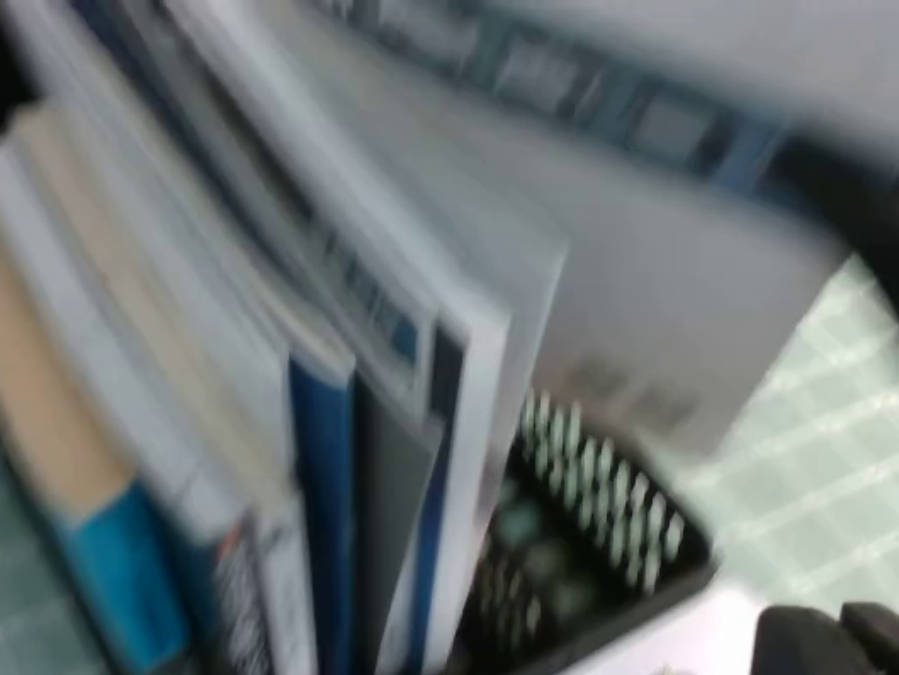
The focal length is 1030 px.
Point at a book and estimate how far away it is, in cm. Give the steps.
Location: (89, 488)
Edge pixels: (12, 458), (96, 415)
Span in the image = sqrt((96 - 12)^2 + (458 - 415)^2) = 94 px
Physical span: about 2.7 cm
Depth = focal length * physical span / span in the image = 1030 * 2.7 / 94 = 29.6 cm
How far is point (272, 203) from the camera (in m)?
0.289
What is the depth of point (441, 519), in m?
0.313
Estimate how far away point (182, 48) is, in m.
0.311
